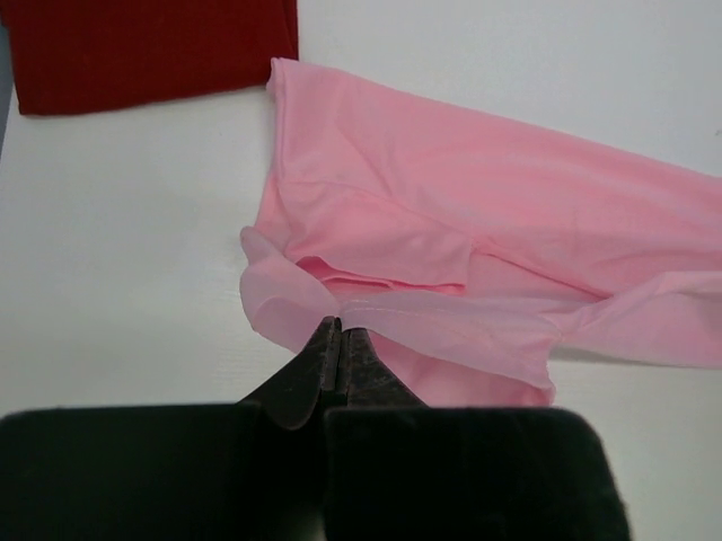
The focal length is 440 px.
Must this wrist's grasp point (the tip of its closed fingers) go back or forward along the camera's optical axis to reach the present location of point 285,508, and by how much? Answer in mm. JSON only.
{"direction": "back", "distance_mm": 93}

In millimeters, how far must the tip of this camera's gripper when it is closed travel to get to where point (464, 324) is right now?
167

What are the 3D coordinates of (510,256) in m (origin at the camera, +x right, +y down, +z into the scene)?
(0.122, -0.017, 0.366)

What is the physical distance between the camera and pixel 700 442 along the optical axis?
37.6 cm

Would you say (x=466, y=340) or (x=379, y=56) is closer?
(x=466, y=340)

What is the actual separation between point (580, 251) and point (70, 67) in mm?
458

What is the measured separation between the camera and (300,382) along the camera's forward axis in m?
0.089

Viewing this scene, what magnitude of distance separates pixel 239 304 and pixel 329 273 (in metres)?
0.086

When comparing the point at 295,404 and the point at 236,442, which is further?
the point at 295,404

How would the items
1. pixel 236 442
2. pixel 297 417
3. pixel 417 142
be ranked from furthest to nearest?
1. pixel 417 142
2. pixel 297 417
3. pixel 236 442

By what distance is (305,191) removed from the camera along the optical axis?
366 millimetres

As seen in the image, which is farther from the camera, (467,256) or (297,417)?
(467,256)

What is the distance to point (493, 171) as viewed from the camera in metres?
0.383

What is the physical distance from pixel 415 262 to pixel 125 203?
0.253 metres

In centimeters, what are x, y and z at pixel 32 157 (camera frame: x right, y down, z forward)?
(-28.7, -10.4, 37.7)

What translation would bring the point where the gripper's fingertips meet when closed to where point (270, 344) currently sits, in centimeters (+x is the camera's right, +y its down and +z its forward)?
(-7.3, 4.0, 22.0)

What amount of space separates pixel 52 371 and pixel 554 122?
48.4 cm

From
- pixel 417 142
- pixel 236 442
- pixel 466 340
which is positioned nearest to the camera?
pixel 236 442

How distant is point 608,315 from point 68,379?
17.35 inches

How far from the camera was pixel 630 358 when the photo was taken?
1.238ft

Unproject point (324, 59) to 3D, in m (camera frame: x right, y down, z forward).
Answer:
(-0.036, -0.197, 0.396)

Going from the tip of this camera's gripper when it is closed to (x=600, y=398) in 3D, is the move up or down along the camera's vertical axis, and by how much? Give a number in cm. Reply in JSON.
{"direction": "down", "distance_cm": 8.8}

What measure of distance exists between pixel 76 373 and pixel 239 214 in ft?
0.617

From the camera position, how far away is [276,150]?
372 mm

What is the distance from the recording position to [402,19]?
0.403 m

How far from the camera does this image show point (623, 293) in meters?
0.356

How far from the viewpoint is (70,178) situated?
0.377 meters
